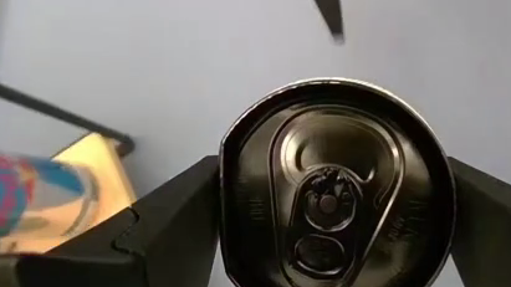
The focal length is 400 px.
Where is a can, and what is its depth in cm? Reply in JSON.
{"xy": [336, 180], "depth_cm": 9.2}
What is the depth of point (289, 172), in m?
0.09
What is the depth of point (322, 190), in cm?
9.2
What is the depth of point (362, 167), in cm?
9.4
